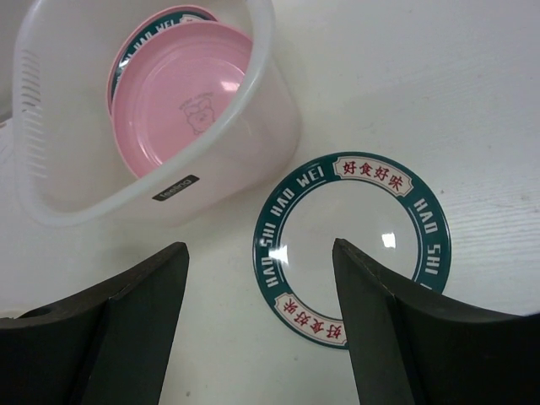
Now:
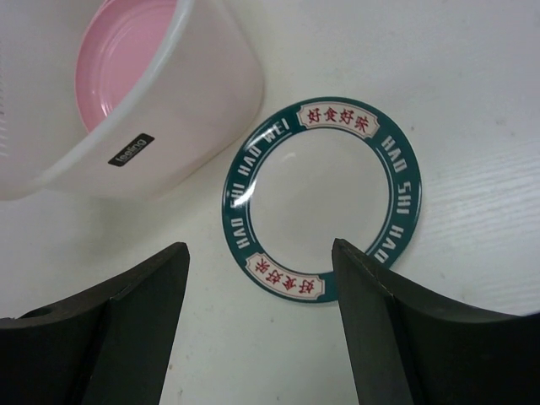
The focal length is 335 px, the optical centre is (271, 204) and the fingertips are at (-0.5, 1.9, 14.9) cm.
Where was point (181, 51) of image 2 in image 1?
[245, 112]
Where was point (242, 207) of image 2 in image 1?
[272, 246]
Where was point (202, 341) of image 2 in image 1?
[223, 372]
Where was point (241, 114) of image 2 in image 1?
[278, 157]
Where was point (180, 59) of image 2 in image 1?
[242, 118]
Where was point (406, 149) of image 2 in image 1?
[437, 213]
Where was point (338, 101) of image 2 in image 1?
[375, 158]
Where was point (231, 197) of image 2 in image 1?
[262, 236]
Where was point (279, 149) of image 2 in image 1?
[312, 195]
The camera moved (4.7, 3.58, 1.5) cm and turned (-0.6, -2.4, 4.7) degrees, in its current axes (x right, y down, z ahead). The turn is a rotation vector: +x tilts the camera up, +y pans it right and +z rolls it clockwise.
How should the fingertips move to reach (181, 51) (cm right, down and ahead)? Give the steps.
Match in image 1: (245, 112)
Lens distortion: small
With the camera's turn undone = (245, 112) rotated by (0.6, 2.4, -4.7) degrees = (251, 110)
Disparity in x = 251 - 181 = 70 px
Pixels from centre = 251 - 271 = -20 px
Depth = (focal length * move right - pixels from centre * move ahead) / disparity = (335 * 4.7 - (-20) * 1.5) / 70 = (1574.5 - (-30)) / 70 = 1604.5 / 70 = 22.9 cm
Right of the camera = (x - centre x) * depth / focal length = (181 - 271) * 22.9 / 335 = -6.2 cm
Down from the camera = (y - centre y) * depth / focal length = (51 - 204) * 22.9 / 335 = -10.5 cm
From the fingertips = (right, down, depth) - fingertips = (-6.2, -10.5, 22.9) - (-0.5, 1.9, 14.9) = (-5.7, -12.4, 8.0) cm
Would closing now pinch that exact spot? no
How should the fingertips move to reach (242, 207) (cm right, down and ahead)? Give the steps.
Match in image 1: (272, 246)
Lens distortion: small
With the camera's turn undone = (272, 246) rotated by (0.6, 2.4, -4.7) degrees = (289, 242)
Disparity in x = 289 - 242 = 47 px
Pixels from centre = 289 - 271 = 18 px
Depth = (focal length * move right - pixels from centre * move ahead) / disparity = (335 * 4.7 - 18 * 1.5) / 47 = (1574.5 - 27) / 47 = 1547.5 / 47 = 32.9 cm
Right of the camera = (x - centre x) * depth / focal length = (242 - 271) * 32.9 / 335 = -2.8 cm
Down from the camera = (y - centre y) * depth / focal length = (207 - 204) * 32.9 / 335 = 0.3 cm
From the fingertips = (right, down, depth) - fingertips = (-2.8, 0.3, 32.9) - (-0.5, 1.9, 14.9) = (-2.3, -1.6, 18.0) cm
Would closing now pinch that exact spot? no
